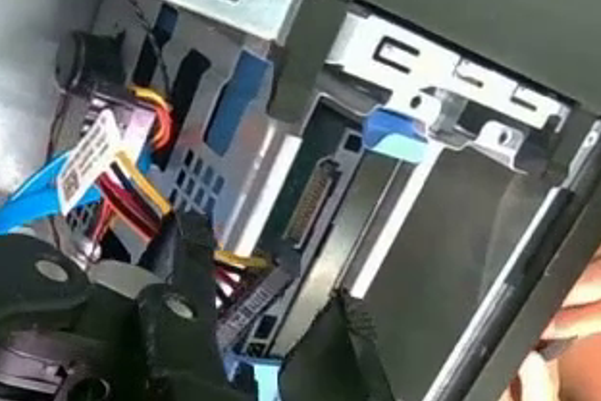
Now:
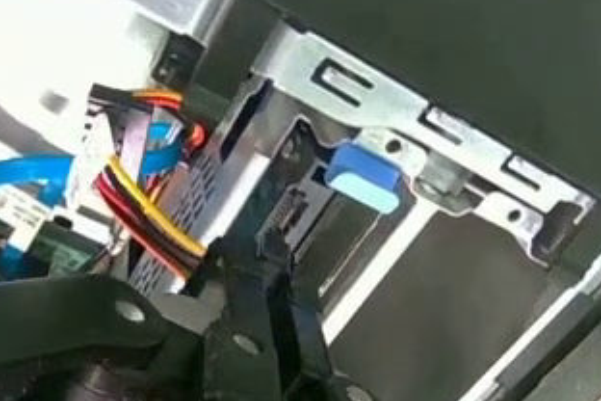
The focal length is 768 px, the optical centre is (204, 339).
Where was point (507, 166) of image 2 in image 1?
[514, 96]
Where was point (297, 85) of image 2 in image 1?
[361, 66]
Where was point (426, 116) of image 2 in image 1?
[458, 69]
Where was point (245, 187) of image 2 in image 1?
[281, 170]
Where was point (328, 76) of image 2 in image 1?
[385, 51]
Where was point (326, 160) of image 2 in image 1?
[358, 128]
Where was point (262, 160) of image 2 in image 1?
[294, 141]
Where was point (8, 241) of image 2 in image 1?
out of view
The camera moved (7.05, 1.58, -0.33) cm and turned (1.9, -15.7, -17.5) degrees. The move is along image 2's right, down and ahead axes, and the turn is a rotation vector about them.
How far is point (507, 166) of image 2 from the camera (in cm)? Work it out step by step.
Same point in image 1: (514, 96)
Lens distortion: small
Without the rotation = (514, 96) rotated by (-1.9, 15.7, 17.5) degrees = (861, 239)
Disparity in x = 861 - 507 = 354 px
Pixels from centre = 861 - 204 = 657 px
Depth = (focal length * move right - pixels from centre * move ahead) / disparity = (768 * 7.05 - 657 * (-0.33)) / 354 = (5414.4 - (-216.81)) / 354 = 5631.21 / 354 = 15.9 cm
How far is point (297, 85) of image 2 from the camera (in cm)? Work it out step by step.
Same point in image 1: (361, 66)
Lens distortion: small
Without the rotation = (361, 66) rotated by (-1.9, 15.7, 17.5) degrees = (676, 164)
Disparity in x = 676 - 297 = 379 px
Pixels from centre = 676 - 204 = 472 px
Depth = (focal length * move right - pixels from centre * move ahead) / disparity = (768 * 7.05 - 472 * (-0.33)) / 379 = (5414.4 - (-155.76)) / 379 = 5570.16 / 379 = 14.7 cm
